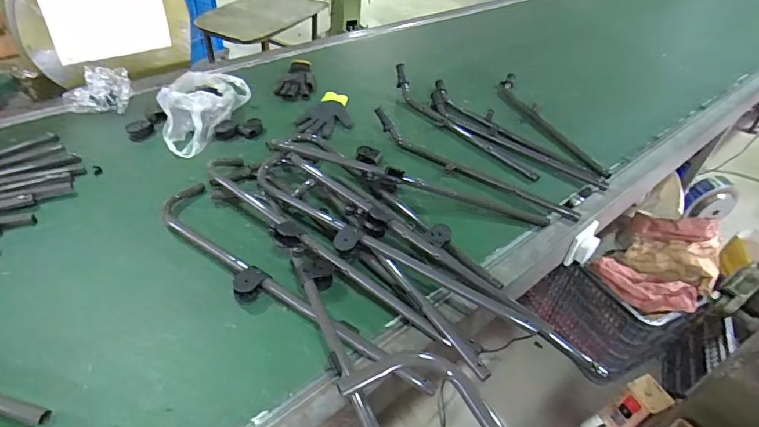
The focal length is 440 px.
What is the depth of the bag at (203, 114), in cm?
111.1
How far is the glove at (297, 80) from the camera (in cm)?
133.1
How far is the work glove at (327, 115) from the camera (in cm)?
119.0
